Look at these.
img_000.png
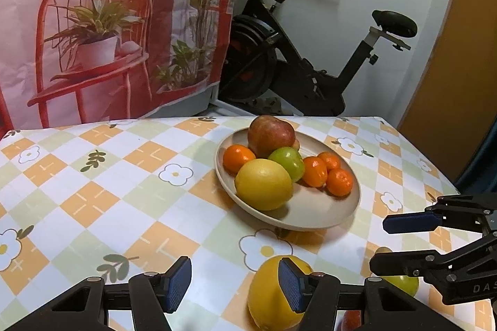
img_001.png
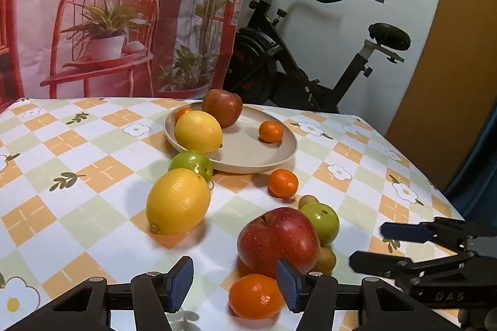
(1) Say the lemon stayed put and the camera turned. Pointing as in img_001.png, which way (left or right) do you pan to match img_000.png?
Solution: left
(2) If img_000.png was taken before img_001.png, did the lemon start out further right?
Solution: yes
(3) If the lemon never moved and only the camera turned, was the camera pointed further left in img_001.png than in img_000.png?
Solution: no
